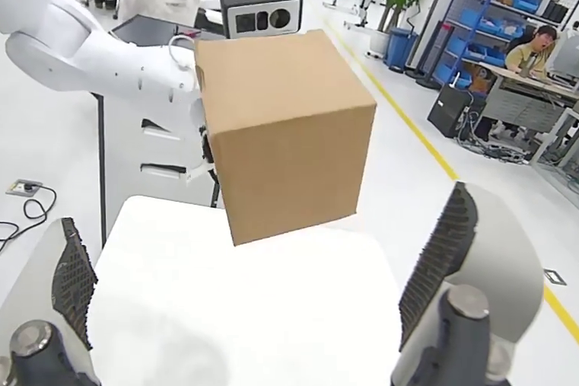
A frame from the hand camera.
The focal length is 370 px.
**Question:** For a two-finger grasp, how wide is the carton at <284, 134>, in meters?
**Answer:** 0.082

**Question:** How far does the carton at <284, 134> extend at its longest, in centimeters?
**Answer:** 11.6

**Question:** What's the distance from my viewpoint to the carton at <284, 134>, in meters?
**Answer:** 0.177

